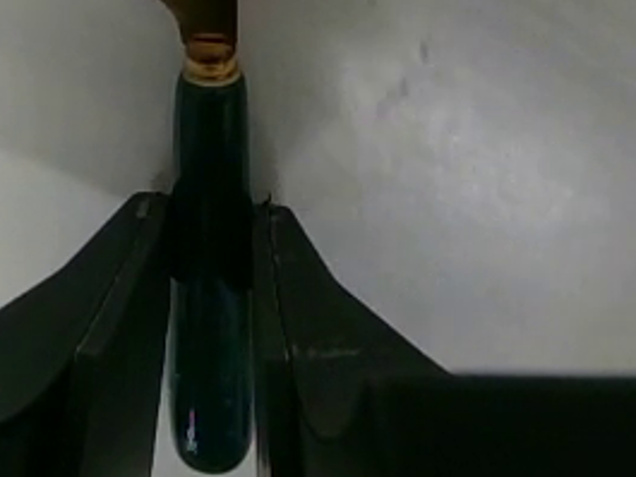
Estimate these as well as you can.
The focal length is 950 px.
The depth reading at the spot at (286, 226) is 13 cm.
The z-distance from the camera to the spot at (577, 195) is 16 cm.
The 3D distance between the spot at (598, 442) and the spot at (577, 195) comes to 13 cm.
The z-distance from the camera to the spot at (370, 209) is 16 cm.
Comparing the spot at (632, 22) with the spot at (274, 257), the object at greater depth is the spot at (632, 22).
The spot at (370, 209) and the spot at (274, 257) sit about 5 cm from each other.
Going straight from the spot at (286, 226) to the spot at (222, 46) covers 3 cm.
